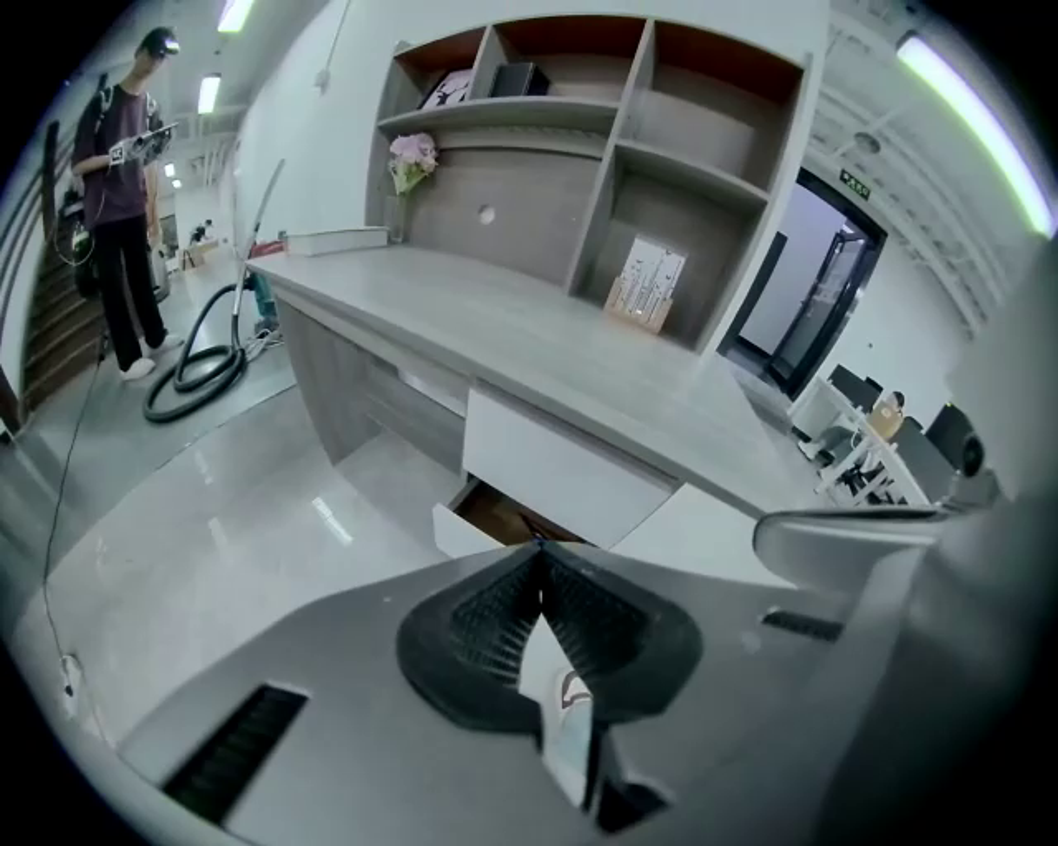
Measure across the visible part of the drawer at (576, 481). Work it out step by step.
Actual size ≈ 19.7 cm
Edges: (466, 422), (645, 518)
Size in the image = √((645 − 466)² + (518 − 422)²) = 203 px
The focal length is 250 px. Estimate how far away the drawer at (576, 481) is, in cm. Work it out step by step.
Depth = focal length × actual size / size in the image = 250 × 19.7 / 203 = 24.3 cm
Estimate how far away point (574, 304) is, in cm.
37.0
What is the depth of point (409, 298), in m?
0.239
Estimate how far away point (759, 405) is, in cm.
220.9
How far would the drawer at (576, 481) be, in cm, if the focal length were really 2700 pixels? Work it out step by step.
Depth = focal length × actual size / size in the image = 2700 × 19.7 / 203 = 262.0 cm
